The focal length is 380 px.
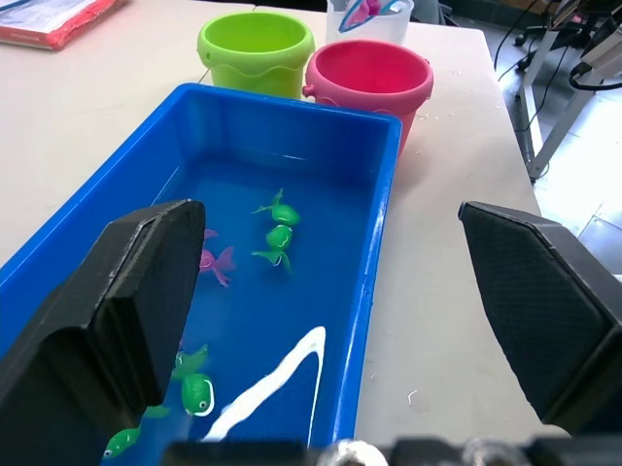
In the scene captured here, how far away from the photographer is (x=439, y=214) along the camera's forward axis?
34.5 cm

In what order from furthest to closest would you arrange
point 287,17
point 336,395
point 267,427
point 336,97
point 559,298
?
point 287,17 → point 336,97 → point 267,427 → point 336,395 → point 559,298

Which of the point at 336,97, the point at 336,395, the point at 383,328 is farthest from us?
the point at 336,97

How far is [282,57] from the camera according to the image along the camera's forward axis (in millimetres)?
349

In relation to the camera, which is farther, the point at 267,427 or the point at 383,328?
the point at 383,328

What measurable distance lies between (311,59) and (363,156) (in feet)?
0.34

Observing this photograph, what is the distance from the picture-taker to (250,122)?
1.091ft

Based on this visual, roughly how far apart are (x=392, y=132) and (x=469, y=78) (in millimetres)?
310

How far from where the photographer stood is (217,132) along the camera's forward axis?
34.3 cm

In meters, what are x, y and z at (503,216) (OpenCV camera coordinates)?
(0.042, -0.003, 0.082)

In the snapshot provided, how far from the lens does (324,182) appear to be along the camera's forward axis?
34.2cm

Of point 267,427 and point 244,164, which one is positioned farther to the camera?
point 244,164

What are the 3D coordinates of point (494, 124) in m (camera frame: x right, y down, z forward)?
(0.218, -0.128, 0.453)

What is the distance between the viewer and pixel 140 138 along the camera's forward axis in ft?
0.91

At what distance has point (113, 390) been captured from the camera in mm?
63

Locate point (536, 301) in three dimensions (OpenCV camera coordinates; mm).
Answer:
(42, 13, 71)

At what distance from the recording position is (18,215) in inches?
13.22

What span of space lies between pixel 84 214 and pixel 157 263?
0.674 ft

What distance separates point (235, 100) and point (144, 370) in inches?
11.51

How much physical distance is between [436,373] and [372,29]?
38.6 centimetres

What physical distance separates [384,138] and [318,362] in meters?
0.18

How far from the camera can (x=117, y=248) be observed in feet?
0.22

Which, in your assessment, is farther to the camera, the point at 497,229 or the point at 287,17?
the point at 287,17
